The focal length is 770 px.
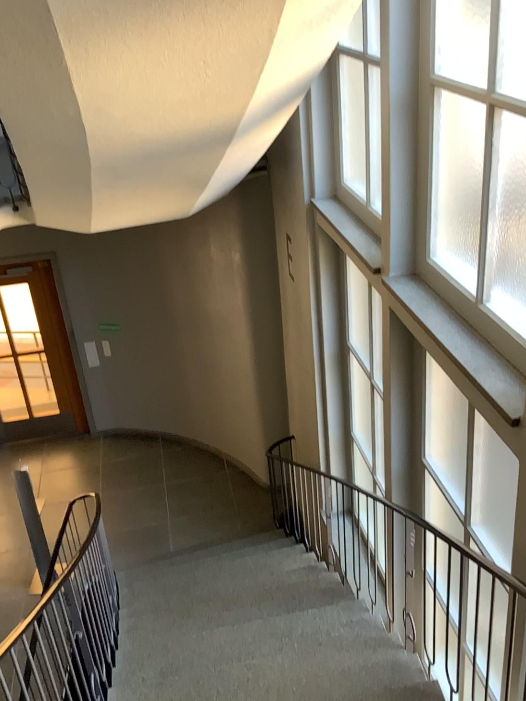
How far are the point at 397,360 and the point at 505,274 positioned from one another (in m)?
1.52

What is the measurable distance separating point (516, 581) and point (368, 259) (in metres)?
2.42

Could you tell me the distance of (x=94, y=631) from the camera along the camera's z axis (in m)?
4.02

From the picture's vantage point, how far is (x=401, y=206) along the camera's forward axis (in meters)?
4.00

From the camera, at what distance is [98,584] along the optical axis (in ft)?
14.1

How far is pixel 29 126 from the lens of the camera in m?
3.71

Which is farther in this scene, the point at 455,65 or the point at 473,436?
the point at 473,436

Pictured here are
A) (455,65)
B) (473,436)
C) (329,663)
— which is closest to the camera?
(455,65)

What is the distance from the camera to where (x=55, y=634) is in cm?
318

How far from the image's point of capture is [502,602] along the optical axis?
3128 millimetres

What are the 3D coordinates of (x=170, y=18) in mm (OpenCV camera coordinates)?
(-315, -1133, 2663)

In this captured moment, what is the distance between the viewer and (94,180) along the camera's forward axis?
14.8ft

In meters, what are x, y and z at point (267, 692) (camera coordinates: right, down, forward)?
(0.02, 1.68, 3.74)

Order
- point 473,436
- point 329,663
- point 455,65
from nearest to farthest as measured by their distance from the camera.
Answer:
point 455,65
point 473,436
point 329,663

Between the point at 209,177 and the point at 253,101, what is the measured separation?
4.16 feet

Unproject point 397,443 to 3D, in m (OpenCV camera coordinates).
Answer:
(0.83, 0.58, 4.72)

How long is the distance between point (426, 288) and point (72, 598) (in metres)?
2.39

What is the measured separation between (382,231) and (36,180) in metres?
2.05

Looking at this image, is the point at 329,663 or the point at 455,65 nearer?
the point at 455,65

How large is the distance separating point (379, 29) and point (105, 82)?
1.81m

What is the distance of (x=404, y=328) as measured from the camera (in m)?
4.24

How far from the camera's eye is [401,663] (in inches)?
157
